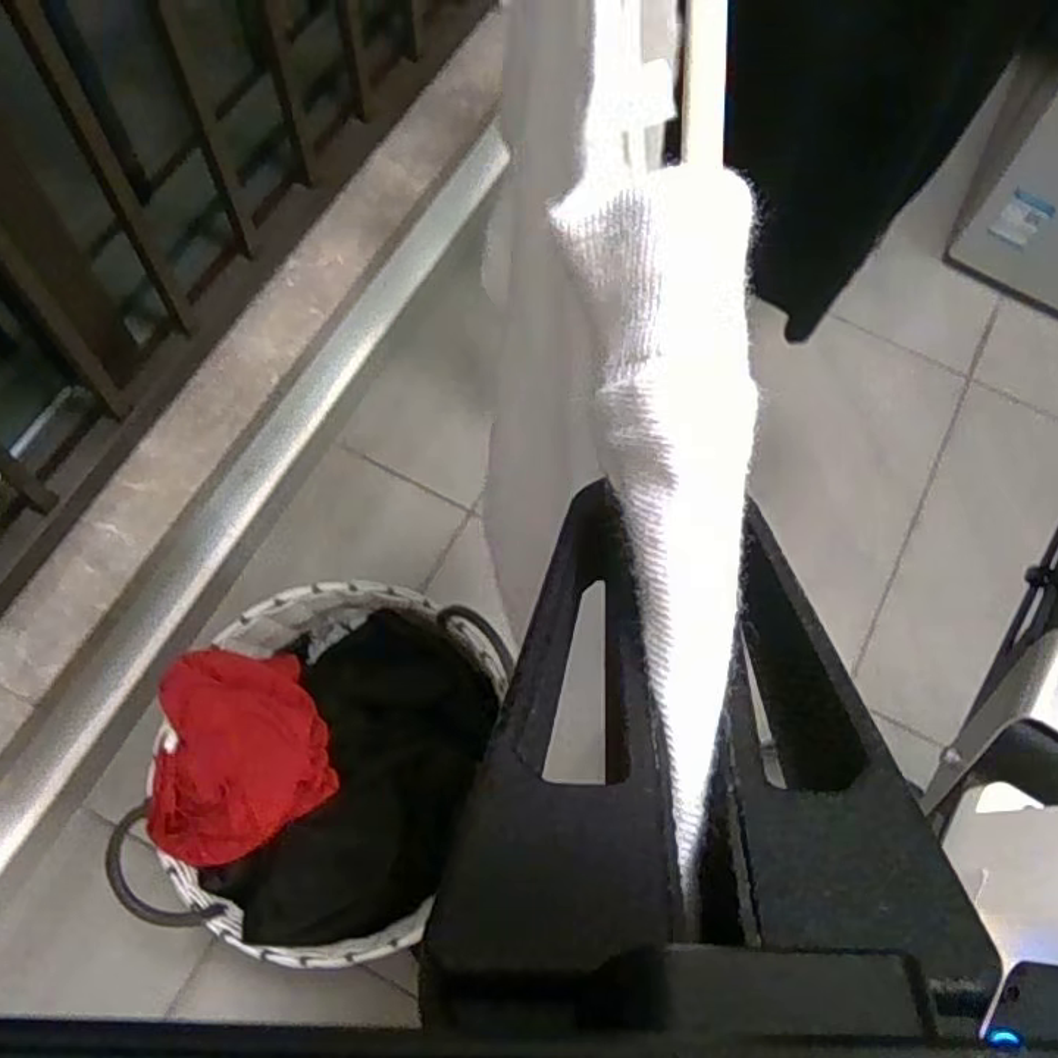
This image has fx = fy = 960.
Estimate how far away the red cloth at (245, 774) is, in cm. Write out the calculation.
Physical size ≈ 18.7 cm
Edge pixels: (239, 857), (255, 658)
Size in pixels = √((255 - 239)² + (857 - 658)²) = 200 px
Depth = focal length · physical size / size in pixels = 960 · 18.7 / 200 = 89.8 cm
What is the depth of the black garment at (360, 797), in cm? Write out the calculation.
Physical size ≈ 32.9 cm
Edge pixels: (286, 943), (444, 634)
Size in pixels = √((444 - 286)² + (943 - 634)²) = 347 px
Depth = focal length · physical size / size in pixels = 960 · 32.9 / 347 = 91.0 cm
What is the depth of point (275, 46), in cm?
101.1
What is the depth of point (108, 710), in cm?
117.9
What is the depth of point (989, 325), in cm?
158.3
